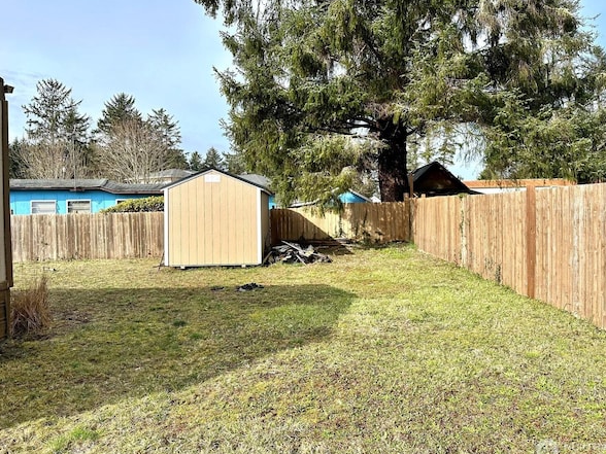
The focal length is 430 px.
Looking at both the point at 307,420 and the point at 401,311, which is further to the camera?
the point at 401,311

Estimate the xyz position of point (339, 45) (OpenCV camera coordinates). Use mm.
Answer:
(995, -4922, 11541)

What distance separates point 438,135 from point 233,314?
8404mm

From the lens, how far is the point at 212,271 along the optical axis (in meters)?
9.83

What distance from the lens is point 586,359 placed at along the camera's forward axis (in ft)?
11.4

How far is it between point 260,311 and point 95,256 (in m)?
9.03

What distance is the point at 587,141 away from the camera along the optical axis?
11056 millimetres

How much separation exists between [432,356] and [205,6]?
13337 mm

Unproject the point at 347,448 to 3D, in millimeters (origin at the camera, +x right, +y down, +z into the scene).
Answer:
(243, 1195, 2333)

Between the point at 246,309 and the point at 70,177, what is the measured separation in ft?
89.2

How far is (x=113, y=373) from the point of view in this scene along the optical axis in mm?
3567

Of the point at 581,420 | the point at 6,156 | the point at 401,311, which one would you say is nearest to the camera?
the point at 581,420

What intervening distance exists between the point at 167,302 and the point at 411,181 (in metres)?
10.5

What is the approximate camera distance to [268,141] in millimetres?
12696

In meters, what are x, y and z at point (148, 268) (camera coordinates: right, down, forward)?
(-3.74, 1.00, 10.54)

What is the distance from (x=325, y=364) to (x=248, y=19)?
41.2 feet

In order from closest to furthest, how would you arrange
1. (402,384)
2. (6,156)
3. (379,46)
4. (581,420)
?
(581,420)
(402,384)
(6,156)
(379,46)

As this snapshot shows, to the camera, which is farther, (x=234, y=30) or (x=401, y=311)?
(x=234, y=30)

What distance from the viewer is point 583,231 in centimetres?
452

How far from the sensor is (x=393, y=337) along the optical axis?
4281 mm

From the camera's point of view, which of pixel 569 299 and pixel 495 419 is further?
pixel 569 299

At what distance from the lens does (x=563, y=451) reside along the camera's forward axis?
2216 millimetres

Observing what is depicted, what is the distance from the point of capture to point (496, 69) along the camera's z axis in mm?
12693
